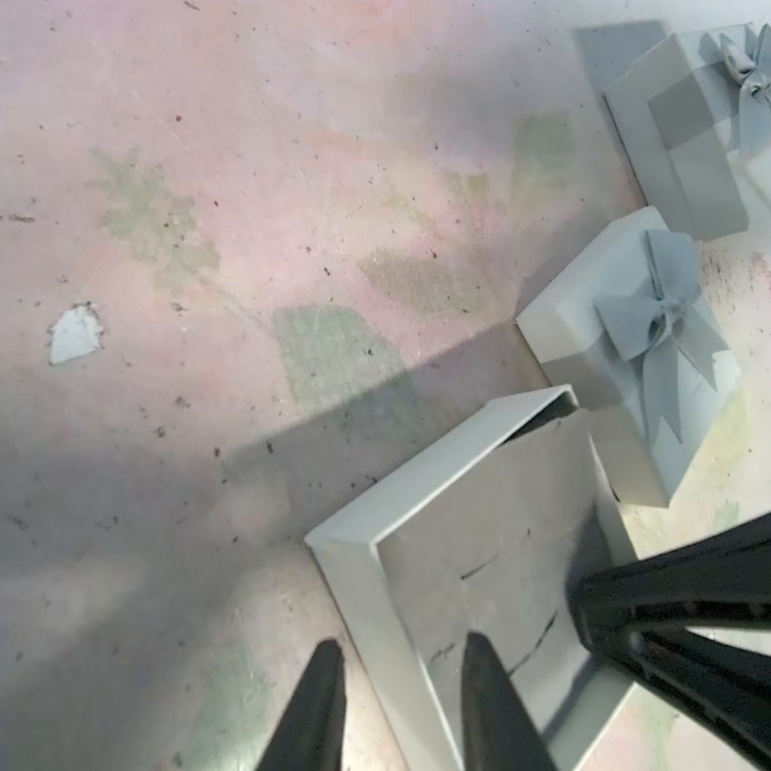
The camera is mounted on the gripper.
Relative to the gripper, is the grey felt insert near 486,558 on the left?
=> No.
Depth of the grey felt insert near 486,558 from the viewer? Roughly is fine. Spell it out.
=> Twelve centimetres.
